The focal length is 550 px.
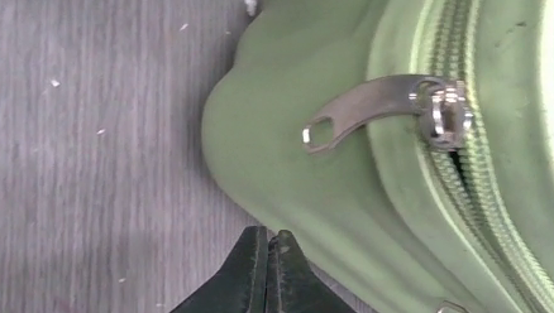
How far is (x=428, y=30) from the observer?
125mm

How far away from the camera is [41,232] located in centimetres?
18.8

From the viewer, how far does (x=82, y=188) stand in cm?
19.8

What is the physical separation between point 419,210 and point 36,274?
13.3 cm

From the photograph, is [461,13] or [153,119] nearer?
[461,13]

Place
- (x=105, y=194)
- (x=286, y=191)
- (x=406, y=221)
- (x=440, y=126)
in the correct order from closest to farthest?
(x=440, y=126), (x=406, y=221), (x=286, y=191), (x=105, y=194)

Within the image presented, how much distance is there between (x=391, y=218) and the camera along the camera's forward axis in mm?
145

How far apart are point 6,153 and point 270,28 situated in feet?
0.327

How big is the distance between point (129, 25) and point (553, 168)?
16.3cm

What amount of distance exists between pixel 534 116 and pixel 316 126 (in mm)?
56

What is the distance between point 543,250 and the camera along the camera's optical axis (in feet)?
0.400

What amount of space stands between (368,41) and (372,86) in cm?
1.8

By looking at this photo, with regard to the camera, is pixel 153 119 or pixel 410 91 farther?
pixel 153 119

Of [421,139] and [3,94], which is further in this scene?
[3,94]

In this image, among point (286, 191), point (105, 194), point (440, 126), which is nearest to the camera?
point (440, 126)

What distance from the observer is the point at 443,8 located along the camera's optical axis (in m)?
0.127

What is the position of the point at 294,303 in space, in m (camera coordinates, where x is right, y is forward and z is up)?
(0.003, 0.090, -0.025)

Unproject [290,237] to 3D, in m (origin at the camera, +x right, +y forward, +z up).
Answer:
(0.003, 0.137, -0.021)

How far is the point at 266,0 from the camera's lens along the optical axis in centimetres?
21.8

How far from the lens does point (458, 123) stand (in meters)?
0.114

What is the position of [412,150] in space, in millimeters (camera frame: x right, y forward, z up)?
(31, 124, 1)

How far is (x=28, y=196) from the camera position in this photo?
0.187 meters

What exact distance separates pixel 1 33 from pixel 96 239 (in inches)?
3.08
